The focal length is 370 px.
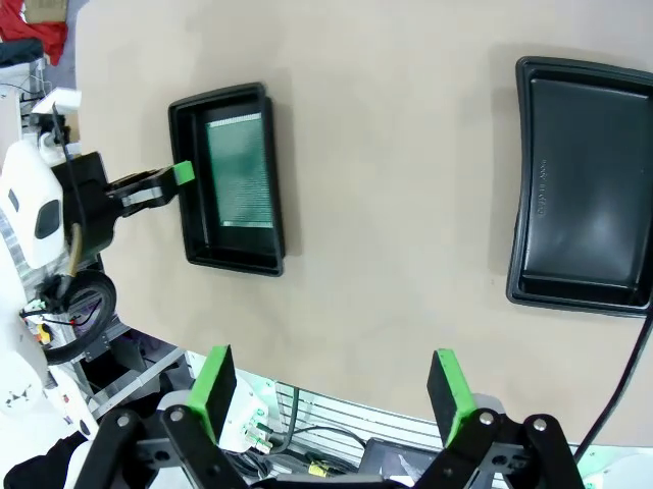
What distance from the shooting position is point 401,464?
573 millimetres

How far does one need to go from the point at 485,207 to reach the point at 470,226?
21 mm

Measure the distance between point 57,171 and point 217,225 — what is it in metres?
0.212

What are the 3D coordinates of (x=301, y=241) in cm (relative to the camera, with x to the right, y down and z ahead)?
(-2.7, -1.2, 37.4)

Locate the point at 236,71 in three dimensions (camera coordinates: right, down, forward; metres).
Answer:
(-0.095, -0.189, 0.338)

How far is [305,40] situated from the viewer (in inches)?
11.69

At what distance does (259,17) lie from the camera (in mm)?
305

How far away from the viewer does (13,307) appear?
201mm

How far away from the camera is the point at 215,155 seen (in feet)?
1.266

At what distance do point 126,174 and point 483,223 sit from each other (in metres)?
0.472

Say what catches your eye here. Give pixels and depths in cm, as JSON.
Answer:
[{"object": "empty tray", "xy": [588, 194], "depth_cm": 23.6}, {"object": "loaded tray", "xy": [188, 204], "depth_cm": 40.1}]

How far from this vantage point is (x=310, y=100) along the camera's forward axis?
1.039 ft

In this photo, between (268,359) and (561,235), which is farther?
(268,359)

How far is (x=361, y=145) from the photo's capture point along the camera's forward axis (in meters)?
0.312

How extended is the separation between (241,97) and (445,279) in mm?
260

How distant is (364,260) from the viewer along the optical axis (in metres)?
0.349

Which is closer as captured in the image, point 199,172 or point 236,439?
point 199,172

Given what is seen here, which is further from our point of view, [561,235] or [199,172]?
[199,172]
